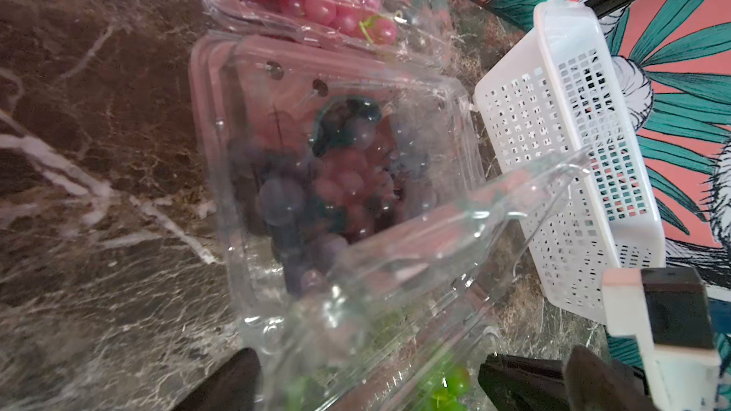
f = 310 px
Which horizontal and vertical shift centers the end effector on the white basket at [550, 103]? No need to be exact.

Right: 13cm; up: 2cm.

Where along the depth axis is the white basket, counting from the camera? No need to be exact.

30cm.

